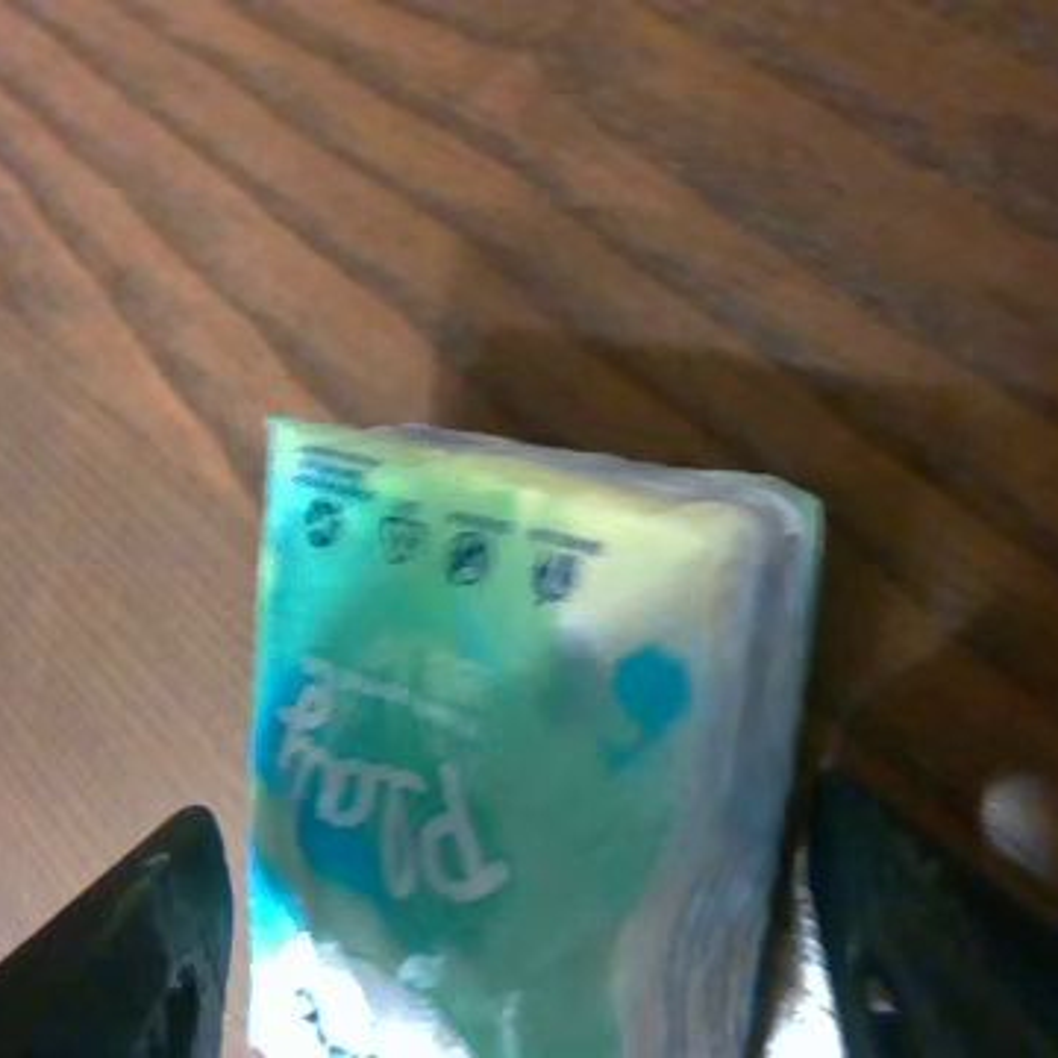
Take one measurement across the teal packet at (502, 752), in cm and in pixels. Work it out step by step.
Physical size ≈ 5.2 cm
Edges: (254, 737), (791, 771)
Size in pixels = √((791 - 254)² + (771 - 737)²) = 538 px
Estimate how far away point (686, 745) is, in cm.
7.3
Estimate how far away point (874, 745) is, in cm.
9.4
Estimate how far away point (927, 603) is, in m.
0.090
